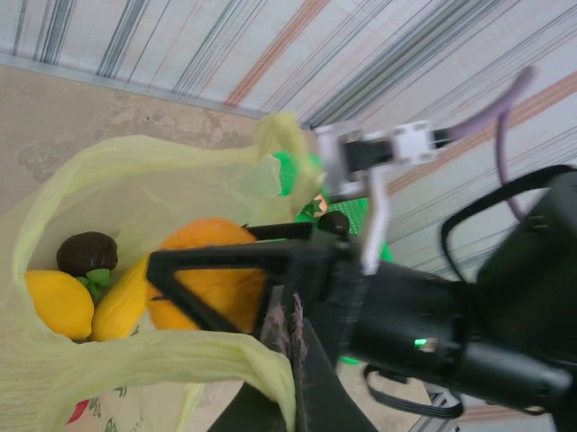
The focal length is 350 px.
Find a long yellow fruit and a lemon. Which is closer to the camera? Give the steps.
Long yellow fruit: at (121, 308), depth ≈ 37.4 cm
Lemon: at (63, 301), depth ≈ 33.4 cm
Comparison: 33.4 < 37.4
Closer to the camera: lemon
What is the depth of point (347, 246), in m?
0.18
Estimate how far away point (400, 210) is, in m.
0.84
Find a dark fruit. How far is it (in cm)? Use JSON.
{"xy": [85, 252], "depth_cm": 37.2}
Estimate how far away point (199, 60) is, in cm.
63.5
